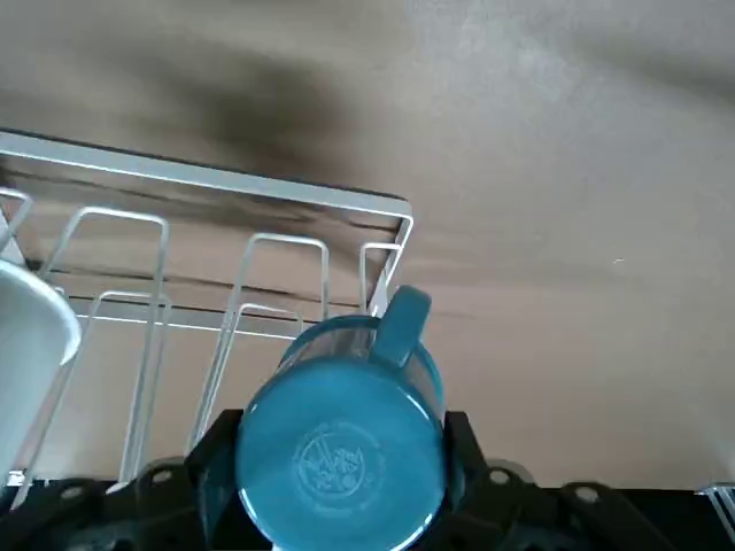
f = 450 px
Judging by eye, point <123, 185> is 9.3 inches from the camera.
Of point <610, 426> and point <435, 379>, the one with the larger depth is point <610, 426>.
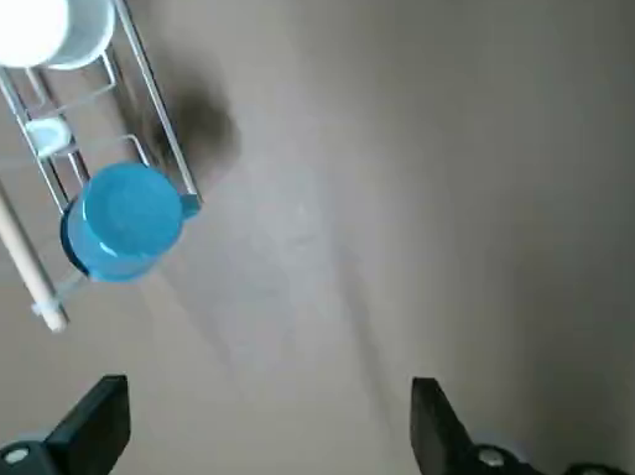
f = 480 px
Judging by eye, point <305, 43> is 15.7 inches from the camera.
Of point <133, 403> and point <349, 63>, the one with the larger depth is point <133, 403>.
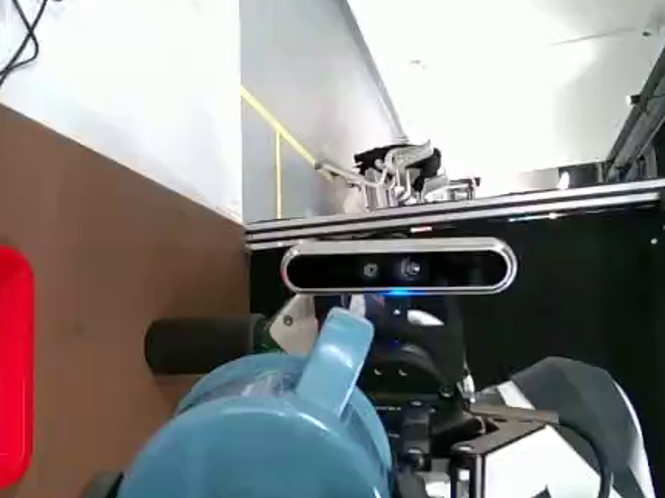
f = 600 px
Judging by eye, point <19, 42> is 29.3 inches from the camera.
Of point <511, 310> and point <23, 16>, the one with the larger depth is point <511, 310>.
